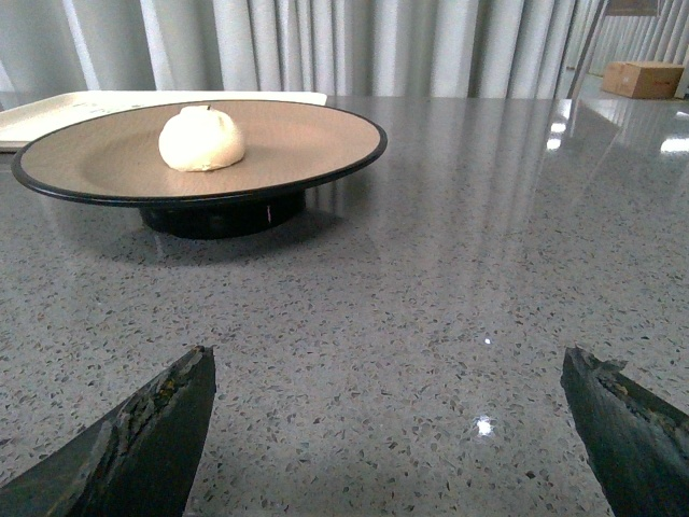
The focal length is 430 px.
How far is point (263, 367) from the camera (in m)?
0.162
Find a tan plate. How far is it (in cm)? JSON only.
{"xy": [103, 161], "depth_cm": 28.1}
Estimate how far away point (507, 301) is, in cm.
20.1
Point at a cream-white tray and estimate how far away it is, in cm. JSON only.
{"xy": [32, 121], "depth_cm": 50.3}
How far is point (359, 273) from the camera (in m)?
0.222
